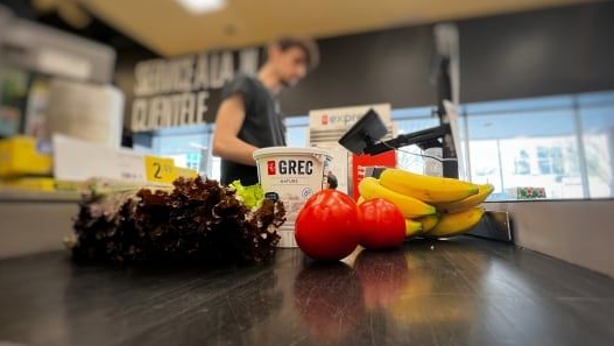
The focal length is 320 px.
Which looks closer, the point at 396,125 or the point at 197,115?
the point at 396,125

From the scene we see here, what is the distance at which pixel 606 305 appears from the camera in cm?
24

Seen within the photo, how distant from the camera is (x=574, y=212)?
0.43m

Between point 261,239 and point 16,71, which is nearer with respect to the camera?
point 261,239

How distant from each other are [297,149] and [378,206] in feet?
0.60

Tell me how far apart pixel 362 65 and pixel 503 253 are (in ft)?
7.08

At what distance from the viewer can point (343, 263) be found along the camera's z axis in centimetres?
48

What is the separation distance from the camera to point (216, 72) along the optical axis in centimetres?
265

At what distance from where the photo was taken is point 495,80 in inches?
84.8

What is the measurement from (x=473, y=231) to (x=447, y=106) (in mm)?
350

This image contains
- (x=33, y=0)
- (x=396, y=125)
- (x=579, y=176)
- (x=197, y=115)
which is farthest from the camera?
(x=197, y=115)

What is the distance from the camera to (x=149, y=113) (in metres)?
2.47

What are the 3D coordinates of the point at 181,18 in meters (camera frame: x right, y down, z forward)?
(-0.98, -1.21, 2.52)

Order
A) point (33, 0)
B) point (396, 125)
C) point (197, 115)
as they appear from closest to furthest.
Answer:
point (396, 125)
point (33, 0)
point (197, 115)

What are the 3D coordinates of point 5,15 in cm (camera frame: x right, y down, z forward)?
(-106, -56, 118)

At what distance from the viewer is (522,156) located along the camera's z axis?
77 centimetres

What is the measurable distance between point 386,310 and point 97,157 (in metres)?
0.82

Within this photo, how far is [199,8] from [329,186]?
2331 mm

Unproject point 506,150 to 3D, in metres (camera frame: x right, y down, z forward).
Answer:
(0.51, -0.06, 0.78)

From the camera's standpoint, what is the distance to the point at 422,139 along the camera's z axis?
2.67 feet

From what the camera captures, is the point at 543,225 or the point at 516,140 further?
the point at 516,140

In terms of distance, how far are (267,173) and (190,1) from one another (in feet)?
7.58

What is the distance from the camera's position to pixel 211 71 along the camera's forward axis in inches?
105
